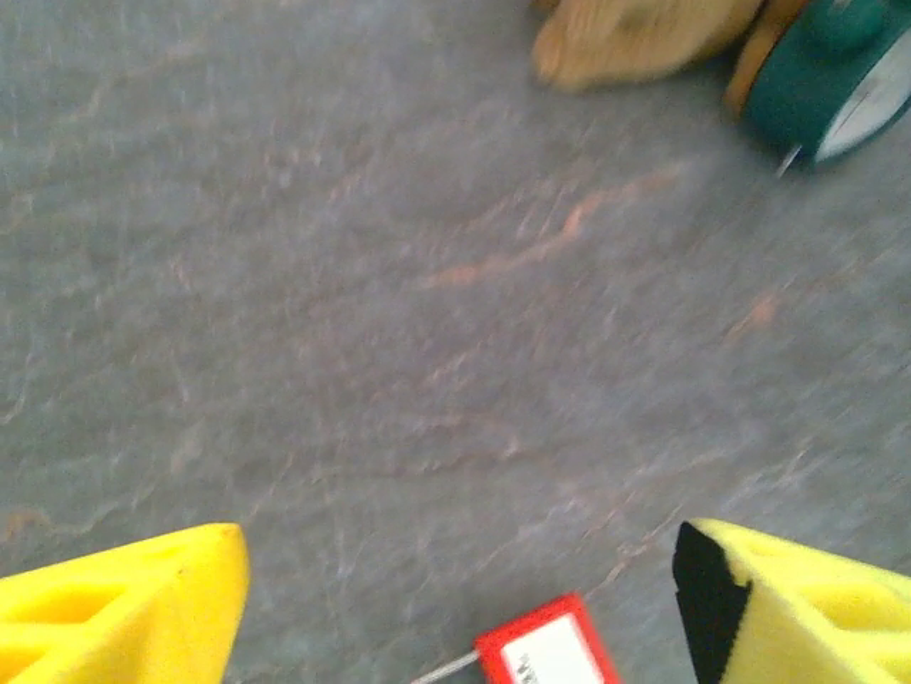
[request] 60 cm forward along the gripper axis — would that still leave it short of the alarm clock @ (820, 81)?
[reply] no
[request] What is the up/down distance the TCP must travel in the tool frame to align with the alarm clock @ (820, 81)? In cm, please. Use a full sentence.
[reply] For the arm to point straight at the alarm clock @ (820, 81), its up/down shift in the gripper's own frame is 6.9 cm up.
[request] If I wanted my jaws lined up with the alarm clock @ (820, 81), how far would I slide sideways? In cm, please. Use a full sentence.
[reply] Centering the tool tip on the alarm clock @ (820, 81) calls for a sideways translation of 19.4 cm to the right.
